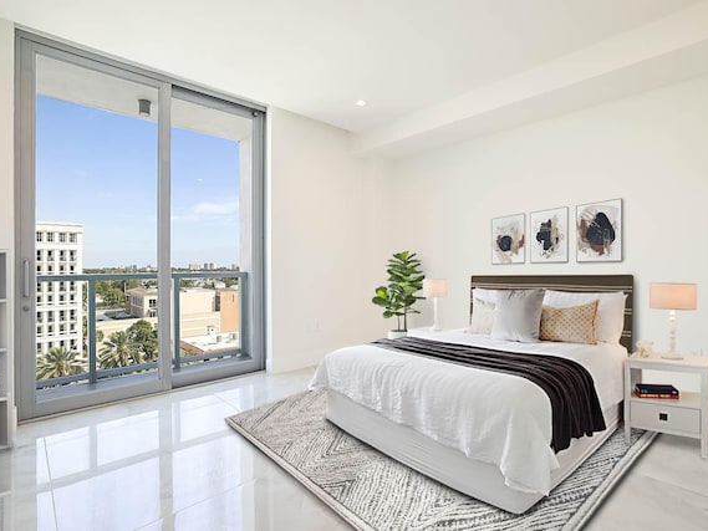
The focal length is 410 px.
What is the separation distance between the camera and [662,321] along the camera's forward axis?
3.47m

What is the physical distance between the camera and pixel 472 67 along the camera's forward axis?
3617 millimetres

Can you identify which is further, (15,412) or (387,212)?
(387,212)

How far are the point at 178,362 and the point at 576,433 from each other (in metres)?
3.70

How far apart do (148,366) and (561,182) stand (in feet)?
14.7

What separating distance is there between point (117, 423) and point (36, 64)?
9.77ft

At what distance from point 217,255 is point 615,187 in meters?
4.00

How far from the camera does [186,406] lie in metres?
3.51

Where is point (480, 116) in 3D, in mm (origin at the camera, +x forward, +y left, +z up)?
(4097, -1260, 1486)

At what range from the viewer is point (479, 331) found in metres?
3.74

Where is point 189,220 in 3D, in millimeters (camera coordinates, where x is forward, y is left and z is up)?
(4252, 1731, 471)

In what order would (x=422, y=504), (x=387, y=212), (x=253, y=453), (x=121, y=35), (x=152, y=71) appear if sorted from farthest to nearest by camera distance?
(x=387, y=212), (x=152, y=71), (x=121, y=35), (x=253, y=453), (x=422, y=504)

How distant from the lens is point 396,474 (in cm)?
233

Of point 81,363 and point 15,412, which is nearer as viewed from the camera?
point 15,412

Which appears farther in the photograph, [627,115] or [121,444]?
[627,115]

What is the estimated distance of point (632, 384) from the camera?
295 centimetres

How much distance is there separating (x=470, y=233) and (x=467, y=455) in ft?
10.4

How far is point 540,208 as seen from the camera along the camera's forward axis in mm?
4208

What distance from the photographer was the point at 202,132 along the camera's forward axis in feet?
14.7

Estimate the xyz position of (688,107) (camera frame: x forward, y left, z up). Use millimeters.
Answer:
(3334, -2671, 1262)

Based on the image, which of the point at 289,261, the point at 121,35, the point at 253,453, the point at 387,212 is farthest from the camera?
the point at 387,212

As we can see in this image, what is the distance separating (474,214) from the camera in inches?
188

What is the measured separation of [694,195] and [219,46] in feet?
13.1
